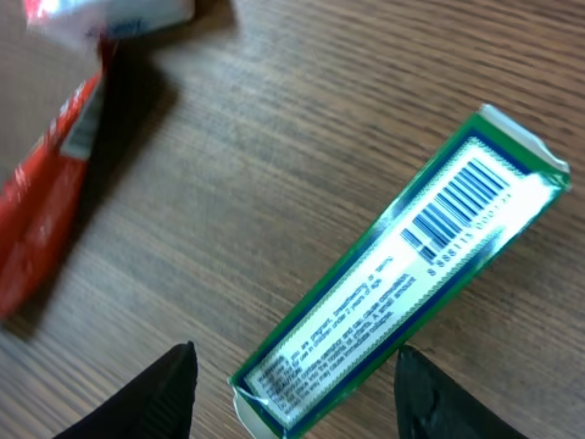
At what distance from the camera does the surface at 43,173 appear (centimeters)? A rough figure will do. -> I'd estimate 14cm.
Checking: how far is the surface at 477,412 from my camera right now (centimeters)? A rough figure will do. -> The depth is 6cm.
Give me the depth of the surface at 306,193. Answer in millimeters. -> 132mm or so.
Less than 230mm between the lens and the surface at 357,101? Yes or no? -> yes
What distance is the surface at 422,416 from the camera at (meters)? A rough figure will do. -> Its depth is about 0.08m.
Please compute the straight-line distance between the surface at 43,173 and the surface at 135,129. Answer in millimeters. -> Roughly 36mm in a straight line.
